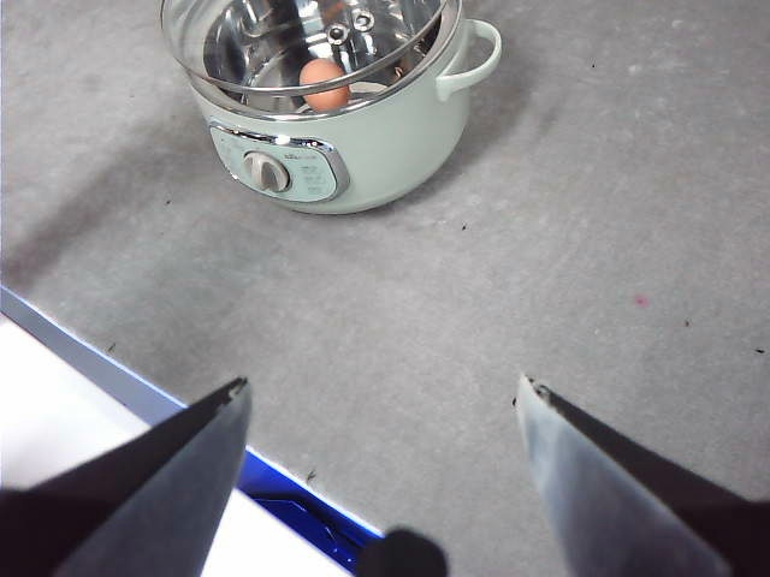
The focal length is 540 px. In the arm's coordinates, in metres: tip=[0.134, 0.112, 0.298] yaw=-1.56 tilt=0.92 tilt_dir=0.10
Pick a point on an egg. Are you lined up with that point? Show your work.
Egg: at (321, 71)
Where the gripper would land if it went straight down: (438, 548)
Error right in the image ≈ -0.086 m
Error up in the image ≈ 0.371 m
Image right, in the arm's axes = (cos(yaw), sin(yaw)) = (cos(-1.56), sin(-1.56)) = (0.011, -1.000)
Image up, in the arm's axes = (-sin(yaw), cos(yaw)) = (1.000, 0.011)
Move = error right · image right + error up · image up = -0.086 · (0.011, -1.000) + 0.371 · (1.000, 0.011) = (0.370, 0.090) m
Target = tip + move = (0.134, 0.112) + (0.370, 0.090) = (0.504, 0.202) m
Distance to move = √(0.370² + 0.090²) = 0.381 m
Lined up (within 0.02 m)? 0.381 ≥ 0.02, so no
